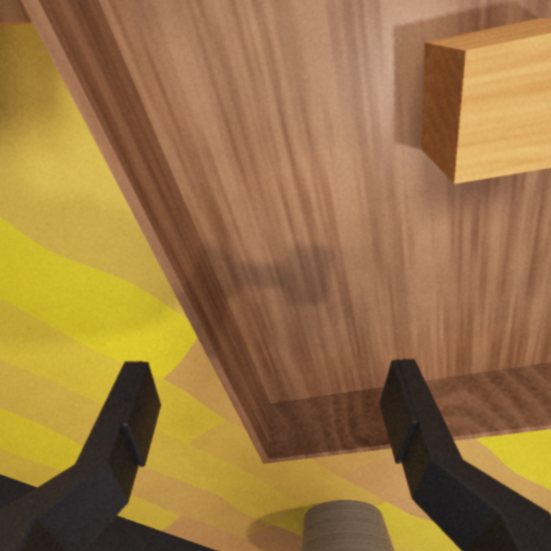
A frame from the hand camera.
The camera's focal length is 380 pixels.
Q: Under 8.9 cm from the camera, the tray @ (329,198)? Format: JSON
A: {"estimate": false}
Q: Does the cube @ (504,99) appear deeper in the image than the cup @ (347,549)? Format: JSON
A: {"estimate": false}
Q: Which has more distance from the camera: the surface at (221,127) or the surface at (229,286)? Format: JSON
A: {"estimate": "surface at (229,286)"}
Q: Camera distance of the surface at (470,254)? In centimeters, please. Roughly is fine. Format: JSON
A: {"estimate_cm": 16}
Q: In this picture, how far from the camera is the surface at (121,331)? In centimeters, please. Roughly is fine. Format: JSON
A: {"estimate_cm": 19}
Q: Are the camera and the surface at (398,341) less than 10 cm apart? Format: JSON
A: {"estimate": false}
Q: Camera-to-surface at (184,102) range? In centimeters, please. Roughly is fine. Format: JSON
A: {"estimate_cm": 13}
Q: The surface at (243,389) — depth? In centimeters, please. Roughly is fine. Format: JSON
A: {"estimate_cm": 17}
